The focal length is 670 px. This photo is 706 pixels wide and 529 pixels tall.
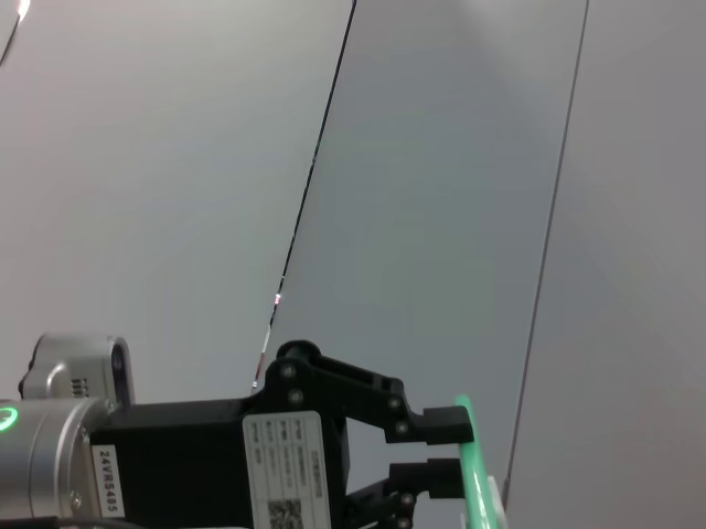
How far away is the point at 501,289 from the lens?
0.673 m

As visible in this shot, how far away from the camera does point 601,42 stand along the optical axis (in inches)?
27.33

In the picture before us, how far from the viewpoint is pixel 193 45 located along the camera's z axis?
85.7cm

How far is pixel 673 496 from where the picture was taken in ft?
1.635

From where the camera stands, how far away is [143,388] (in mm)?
799

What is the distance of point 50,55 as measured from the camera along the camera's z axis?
744mm

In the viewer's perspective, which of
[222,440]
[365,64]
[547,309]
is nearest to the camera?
[222,440]

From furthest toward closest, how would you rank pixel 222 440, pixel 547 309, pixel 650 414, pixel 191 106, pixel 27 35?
pixel 191 106 > pixel 27 35 > pixel 547 309 > pixel 650 414 > pixel 222 440

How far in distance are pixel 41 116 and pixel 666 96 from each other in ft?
2.101

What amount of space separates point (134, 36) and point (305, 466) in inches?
28.18

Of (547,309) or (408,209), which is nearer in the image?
(547,309)

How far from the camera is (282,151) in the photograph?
0.943 metres

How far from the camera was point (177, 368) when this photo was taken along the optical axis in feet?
2.715

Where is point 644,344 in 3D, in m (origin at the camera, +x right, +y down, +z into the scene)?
(0.234, 0.065, 0.554)

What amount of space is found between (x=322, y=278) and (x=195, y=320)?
6.67 inches

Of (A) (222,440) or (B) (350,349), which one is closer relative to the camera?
(A) (222,440)

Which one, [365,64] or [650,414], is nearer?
[650,414]

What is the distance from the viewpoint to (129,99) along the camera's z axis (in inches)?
31.51

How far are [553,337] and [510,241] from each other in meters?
0.118

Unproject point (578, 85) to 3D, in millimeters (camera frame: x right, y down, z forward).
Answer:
(225, -186, 695)

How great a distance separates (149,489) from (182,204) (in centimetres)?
64.1

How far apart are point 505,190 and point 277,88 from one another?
1.286ft

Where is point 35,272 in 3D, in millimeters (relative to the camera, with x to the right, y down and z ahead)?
(-350, 8, 728)
